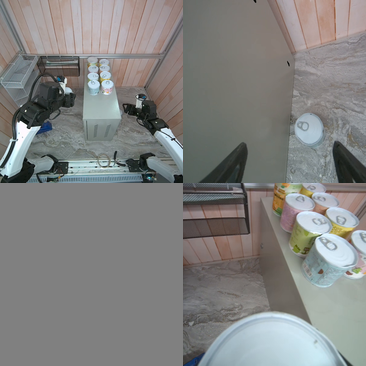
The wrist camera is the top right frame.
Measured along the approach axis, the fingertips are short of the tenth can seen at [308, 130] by 128 mm.
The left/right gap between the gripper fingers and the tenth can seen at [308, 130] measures 55 mm right.
